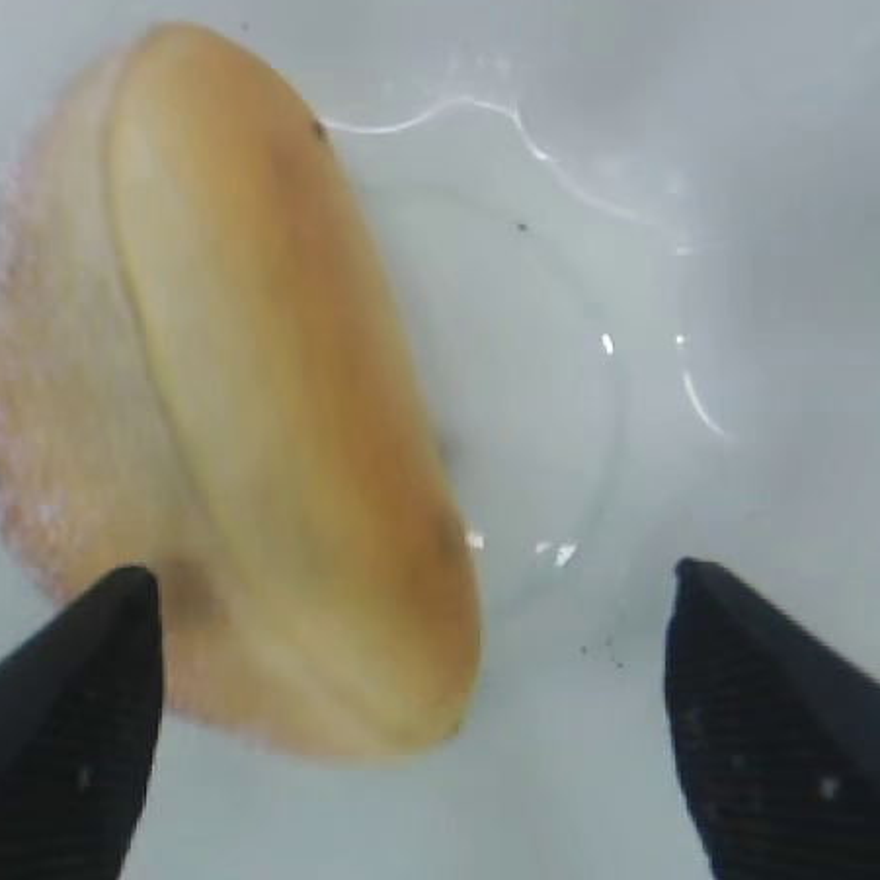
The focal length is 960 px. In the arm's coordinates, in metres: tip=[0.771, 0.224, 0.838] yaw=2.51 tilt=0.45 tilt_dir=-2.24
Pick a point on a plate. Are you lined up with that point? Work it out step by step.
Plate: at (748, 237)
Where the gripper would land: (404, 567)
Offset right in the image ≈ 0.064 m
Offset up in the image ≈ 0.065 m
Image right, in the arm's axes = (cos(yaw), sin(yaw)) = (cos(2.51), sin(2.51)) = (-0.807, 0.590)
Image up, in the arm's axes = (-sin(yaw), cos(yaw)) = (-0.590, -0.807)
Move = offset right · image right + offset up · image up = 0.064 · (-0.807, 0.590) + 0.065 · (-0.590, -0.807) = (-0.090, -0.015) m
New position = tip + move = (0.771, 0.224) + (-0.090, -0.015) = (0.681, 0.209) m
Length of the move = √((-0.090)² + (-0.015)²) = 0.091 m
Lined up (within 0.02 m)? 0.091 ≥ 0.02, so no
